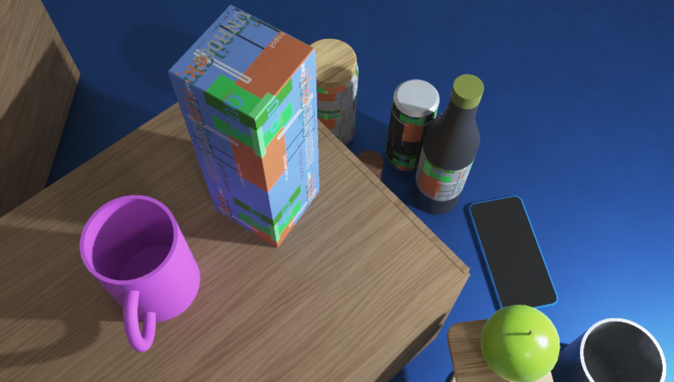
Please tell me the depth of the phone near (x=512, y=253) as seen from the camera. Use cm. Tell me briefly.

The phone near (x=512, y=253) is at a depth of 81.6 centimetres.

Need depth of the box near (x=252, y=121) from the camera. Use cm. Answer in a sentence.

The camera is separated from the box near (x=252, y=121) by 41.7 centimetres.

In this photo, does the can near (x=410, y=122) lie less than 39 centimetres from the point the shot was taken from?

no

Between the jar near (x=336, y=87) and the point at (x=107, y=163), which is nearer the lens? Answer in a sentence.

Between the point at (x=107, y=163) and the jar near (x=336, y=87), the one that comes first in depth is the point at (x=107, y=163).

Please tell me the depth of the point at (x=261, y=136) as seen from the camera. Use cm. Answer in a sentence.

From where the picture was taken, the point at (x=261, y=136) is about 43.4 centimetres away.

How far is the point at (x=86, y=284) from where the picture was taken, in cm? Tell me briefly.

The point at (x=86, y=284) is at a depth of 57.9 centimetres.

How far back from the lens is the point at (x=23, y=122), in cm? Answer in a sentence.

The camera is separated from the point at (x=23, y=122) by 78.9 centimetres.

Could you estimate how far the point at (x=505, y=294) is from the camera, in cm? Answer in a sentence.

In camera coordinates, the point at (x=505, y=294) has a depth of 79.2 centimetres.

